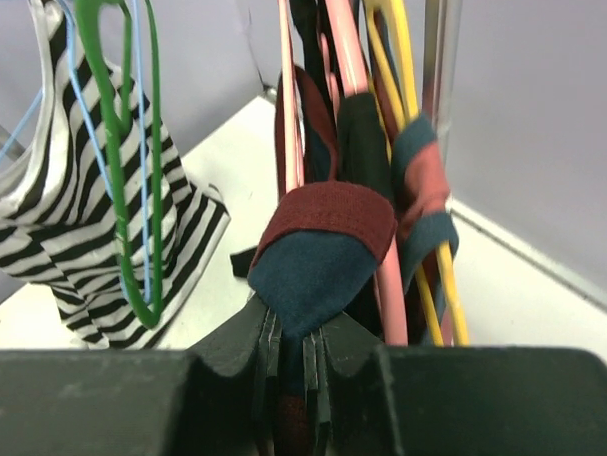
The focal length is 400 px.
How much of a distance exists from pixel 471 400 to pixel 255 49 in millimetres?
912

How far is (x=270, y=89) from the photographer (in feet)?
2.982

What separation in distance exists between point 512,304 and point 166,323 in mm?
528

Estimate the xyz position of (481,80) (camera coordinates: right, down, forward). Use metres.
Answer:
(0.225, -0.187, 0.500)

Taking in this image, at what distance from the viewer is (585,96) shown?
41.9 cm

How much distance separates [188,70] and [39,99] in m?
0.361

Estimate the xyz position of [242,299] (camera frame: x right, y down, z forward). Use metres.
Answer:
(-0.099, 0.116, 0.637)

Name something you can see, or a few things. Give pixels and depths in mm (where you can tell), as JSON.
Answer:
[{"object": "green hanger", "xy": [155, 169]}, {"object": "striped garment", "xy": [68, 199], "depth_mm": 498}, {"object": "yellow hanger", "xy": [409, 70]}]

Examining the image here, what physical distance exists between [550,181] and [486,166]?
0.092 metres

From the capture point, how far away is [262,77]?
2.962 feet

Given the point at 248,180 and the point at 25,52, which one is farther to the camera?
the point at 248,180

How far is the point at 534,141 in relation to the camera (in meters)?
0.502

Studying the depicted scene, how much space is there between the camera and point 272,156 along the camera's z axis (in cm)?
78.7

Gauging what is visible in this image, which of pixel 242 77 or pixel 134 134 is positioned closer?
pixel 134 134

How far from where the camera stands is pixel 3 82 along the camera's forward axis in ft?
1.777

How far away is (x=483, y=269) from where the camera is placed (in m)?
0.608

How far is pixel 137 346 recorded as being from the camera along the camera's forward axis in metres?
0.610

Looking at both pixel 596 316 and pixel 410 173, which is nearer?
pixel 410 173
